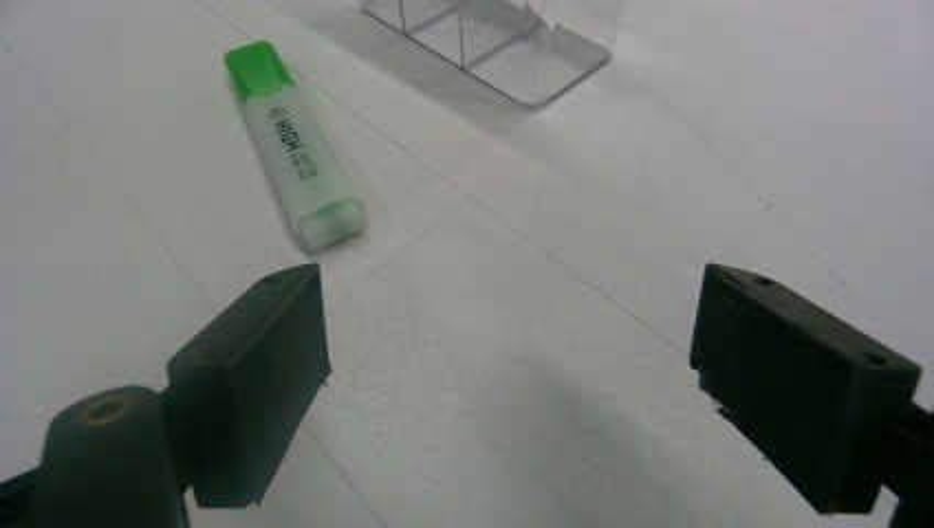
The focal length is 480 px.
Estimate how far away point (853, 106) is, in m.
0.20
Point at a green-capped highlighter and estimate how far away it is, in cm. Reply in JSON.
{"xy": [322, 205], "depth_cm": 16.2}
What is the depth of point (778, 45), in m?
0.22
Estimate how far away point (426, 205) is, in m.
0.18
